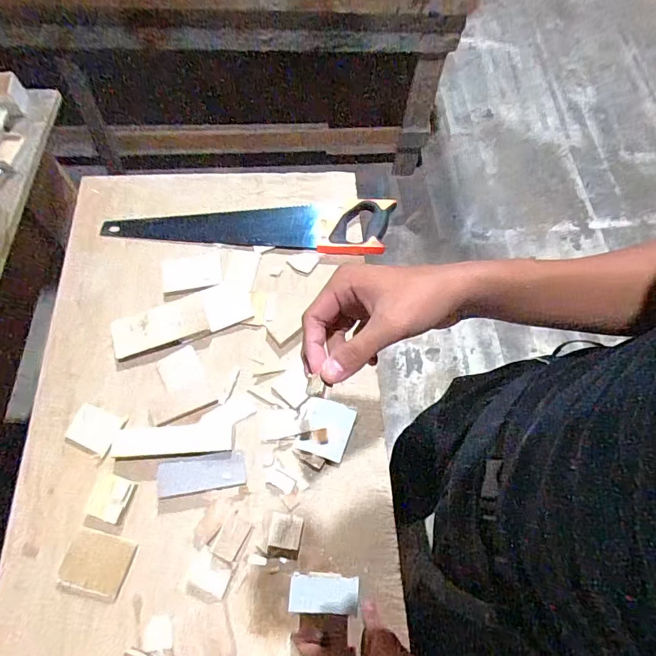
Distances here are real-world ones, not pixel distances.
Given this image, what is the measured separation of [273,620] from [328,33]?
140.4 centimetres

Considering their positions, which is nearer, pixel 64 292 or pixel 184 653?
pixel 184 653

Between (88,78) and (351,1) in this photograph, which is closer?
(351,1)

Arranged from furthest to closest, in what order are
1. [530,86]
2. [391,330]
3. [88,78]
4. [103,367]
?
[530,86] → [88,78] → [103,367] → [391,330]

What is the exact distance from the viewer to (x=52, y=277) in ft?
3.33

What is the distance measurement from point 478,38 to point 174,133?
1.47 metres

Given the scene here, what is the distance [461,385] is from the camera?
0.61 m

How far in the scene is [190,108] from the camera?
1535 mm

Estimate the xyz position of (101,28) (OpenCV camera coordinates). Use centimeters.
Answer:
(-61.9, -81.9, 121.6)

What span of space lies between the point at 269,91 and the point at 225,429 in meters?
1.29

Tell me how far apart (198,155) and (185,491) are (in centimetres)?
149.0

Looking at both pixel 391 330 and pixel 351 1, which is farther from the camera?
pixel 351 1

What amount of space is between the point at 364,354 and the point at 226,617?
453mm

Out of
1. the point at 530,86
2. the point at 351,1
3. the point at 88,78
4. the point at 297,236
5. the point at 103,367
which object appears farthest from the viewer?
the point at 530,86

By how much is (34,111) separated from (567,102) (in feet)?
6.91

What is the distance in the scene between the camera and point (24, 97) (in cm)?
85.1

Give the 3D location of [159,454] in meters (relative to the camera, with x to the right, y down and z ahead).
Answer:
(-0.237, 0.177, 0.623)

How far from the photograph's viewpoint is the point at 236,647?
546 mm

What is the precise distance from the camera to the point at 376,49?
136.0cm

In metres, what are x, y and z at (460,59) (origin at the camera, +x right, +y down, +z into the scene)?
(0.593, -1.199, 1.986)

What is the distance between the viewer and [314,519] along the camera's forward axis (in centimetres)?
61.3

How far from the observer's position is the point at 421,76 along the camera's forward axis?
5.267 ft

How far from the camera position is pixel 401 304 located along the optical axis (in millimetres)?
312
